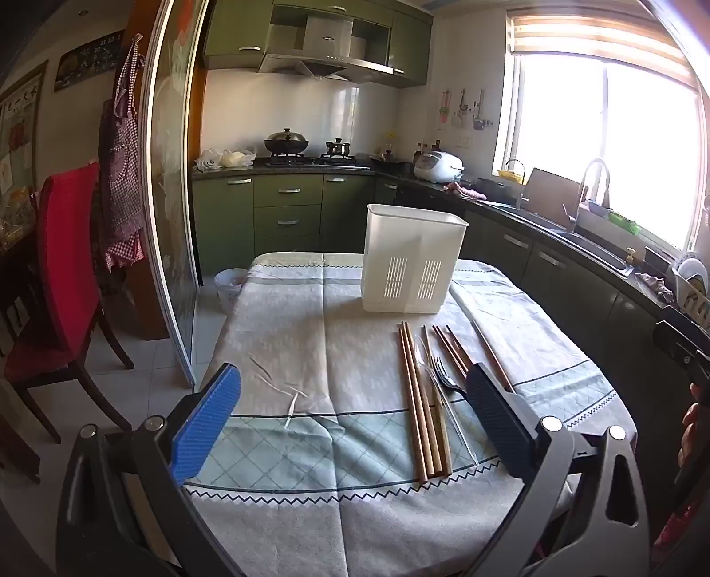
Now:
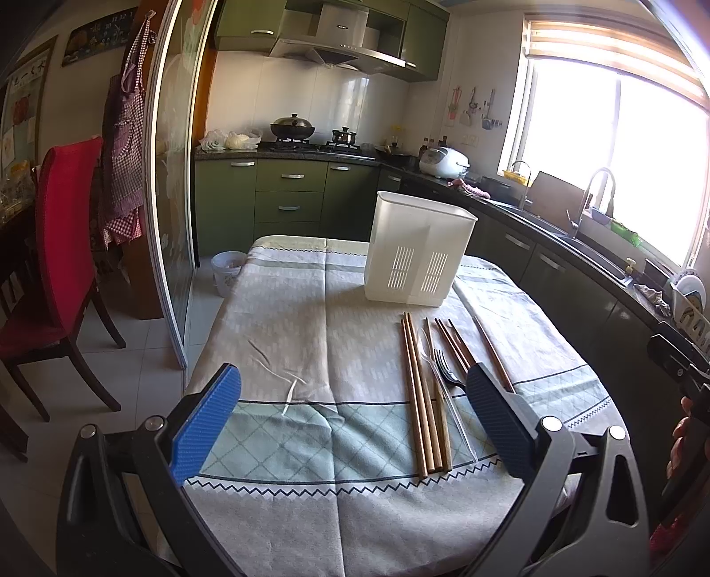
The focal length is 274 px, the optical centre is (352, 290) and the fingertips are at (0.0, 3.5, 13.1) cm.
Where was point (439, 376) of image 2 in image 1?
[437, 383]
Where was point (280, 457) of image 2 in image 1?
[284, 468]
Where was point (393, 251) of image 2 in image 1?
[387, 263]
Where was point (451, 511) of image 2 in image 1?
[452, 513]
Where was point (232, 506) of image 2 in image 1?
[239, 515]
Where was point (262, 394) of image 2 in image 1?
[265, 408]
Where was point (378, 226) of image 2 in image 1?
[370, 238]
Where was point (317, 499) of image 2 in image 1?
[320, 506]
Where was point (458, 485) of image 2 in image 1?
[459, 488]
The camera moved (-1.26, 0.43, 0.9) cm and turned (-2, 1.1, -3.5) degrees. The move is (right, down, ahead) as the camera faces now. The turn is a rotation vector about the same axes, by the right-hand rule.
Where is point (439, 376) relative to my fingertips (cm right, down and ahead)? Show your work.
Same point in image 1: (437, 383)
Lens distortion: small
Corrected for the turn = (437, 383) rotated by (2, -1.1, 3.5) degrees = (425, 377)
Shift in x = 425 - 439 = -14 px
Pixels from centre = 425 - 352 = 73 px
Depth = (focal length * move right - pixels from centre * move ahead) / shift = (274 * (-1.26) - 73 * 0.9) / (-14) = (-345.24 - 65.7) / (-14) = -410.94 / (-14) = 29.4 cm
Right of the camera: about 10.1 cm
Down from the camera: about 9.9 cm
Offset = (right, down, depth) - fingertips = (10.1, 9.9, 29.4) - (0.0, 3.5, 13.1) = (10.1, 6.4, 16.3) cm
Between the fingers? no
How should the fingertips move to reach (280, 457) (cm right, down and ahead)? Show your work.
Same point in image 1: (284, 468)
Lens distortion: too large to triangulate
Depth by eye: about 19.6 cm
Right of the camera: about -6.1 cm
Down from the camera: about 14.2 cm
Offset = (right, down, depth) - fingertips = (-6.1, 14.2, 19.6) - (0.0, 3.5, 13.1) = (-6.1, 10.7, 6.5) cm
Between the fingers? no
